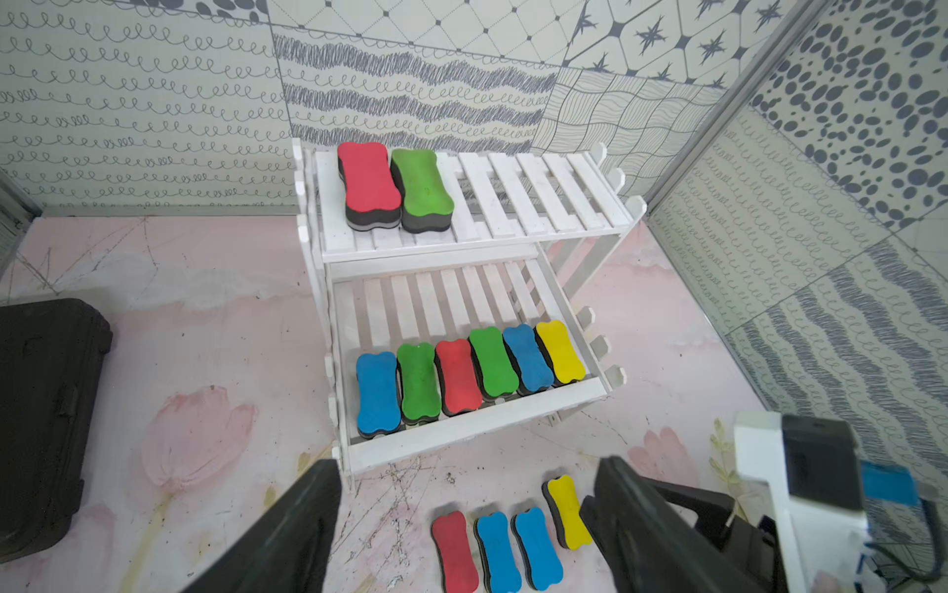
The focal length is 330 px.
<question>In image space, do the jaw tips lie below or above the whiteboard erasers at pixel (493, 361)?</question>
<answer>The jaw tips appear below the whiteboard erasers at pixel (493, 361) in the picture.</answer>
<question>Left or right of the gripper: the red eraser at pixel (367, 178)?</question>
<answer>The answer is left.</answer>
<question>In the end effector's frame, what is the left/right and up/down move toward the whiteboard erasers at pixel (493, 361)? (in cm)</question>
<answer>The gripper should go 2.7cm right and 13.4cm down.</answer>
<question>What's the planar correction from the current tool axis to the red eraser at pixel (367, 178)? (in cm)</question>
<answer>It's 7.3cm left and 4.6cm up in the gripper's frame.</answer>
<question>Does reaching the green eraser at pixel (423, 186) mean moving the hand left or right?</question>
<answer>It's left for the green eraser at pixel (423, 186).</answer>
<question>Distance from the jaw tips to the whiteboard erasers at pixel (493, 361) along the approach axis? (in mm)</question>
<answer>The whiteboard erasers at pixel (493, 361) is 218mm ahead.</answer>
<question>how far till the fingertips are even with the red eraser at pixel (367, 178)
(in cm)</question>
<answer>Something like 18.7cm.</answer>
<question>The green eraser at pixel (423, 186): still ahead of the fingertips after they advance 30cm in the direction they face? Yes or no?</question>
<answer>no</answer>
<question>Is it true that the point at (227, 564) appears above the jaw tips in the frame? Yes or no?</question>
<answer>No.</answer>
